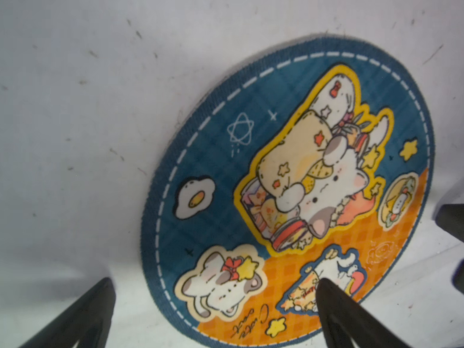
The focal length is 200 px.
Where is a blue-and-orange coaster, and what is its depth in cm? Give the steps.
Location: (289, 191)
Edges: (190, 337), (385, 53)
Span in pixels = √((385 − 190)² + (337 − 53)²) = 345 px
Actual span ≈ 17.4 cm
Distance from the camera = focal length × actual span / span in pixels = 200 × 17.4 / 345 = 10.1 cm
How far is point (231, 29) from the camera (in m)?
0.076
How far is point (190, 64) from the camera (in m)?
0.076
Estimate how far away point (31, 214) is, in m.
0.076
